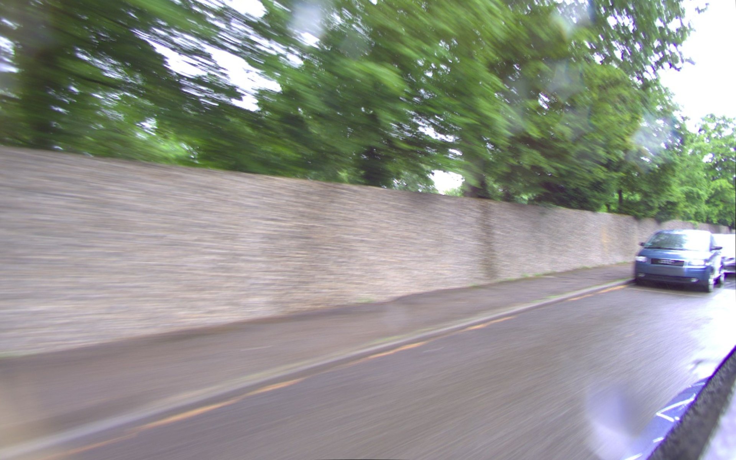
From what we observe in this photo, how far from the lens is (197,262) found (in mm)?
5421

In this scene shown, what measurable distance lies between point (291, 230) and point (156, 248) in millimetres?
2035

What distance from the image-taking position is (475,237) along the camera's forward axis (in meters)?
9.85

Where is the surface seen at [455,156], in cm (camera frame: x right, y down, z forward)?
(230, -165, 944)

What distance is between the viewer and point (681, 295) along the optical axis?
9.18m

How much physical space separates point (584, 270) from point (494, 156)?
6.04 m

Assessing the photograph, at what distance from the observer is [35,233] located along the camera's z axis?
14.1 feet

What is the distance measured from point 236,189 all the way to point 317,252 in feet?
5.70

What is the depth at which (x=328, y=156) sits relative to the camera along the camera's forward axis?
29.2ft

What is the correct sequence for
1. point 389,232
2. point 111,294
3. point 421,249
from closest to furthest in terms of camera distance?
1. point 111,294
2. point 389,232
3. point 421,249

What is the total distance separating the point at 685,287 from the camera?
10036 mm

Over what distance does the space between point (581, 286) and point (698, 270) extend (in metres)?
2.93

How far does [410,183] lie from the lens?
46613 millimetres

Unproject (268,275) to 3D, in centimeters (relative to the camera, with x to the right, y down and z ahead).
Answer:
(-151, 76, 605)

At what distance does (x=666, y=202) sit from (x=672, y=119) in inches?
153

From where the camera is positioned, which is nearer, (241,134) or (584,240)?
(241,134)

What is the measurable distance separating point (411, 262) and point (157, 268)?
4.92 meters

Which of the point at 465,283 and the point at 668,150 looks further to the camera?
the point at 668,150

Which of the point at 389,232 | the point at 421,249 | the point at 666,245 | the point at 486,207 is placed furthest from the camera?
the point at 666,245

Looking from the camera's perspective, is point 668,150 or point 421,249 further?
point 668,150

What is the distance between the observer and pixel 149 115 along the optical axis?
553 centimetres

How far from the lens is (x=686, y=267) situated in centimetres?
954

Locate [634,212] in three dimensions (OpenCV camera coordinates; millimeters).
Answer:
(13430, -638, 18861)
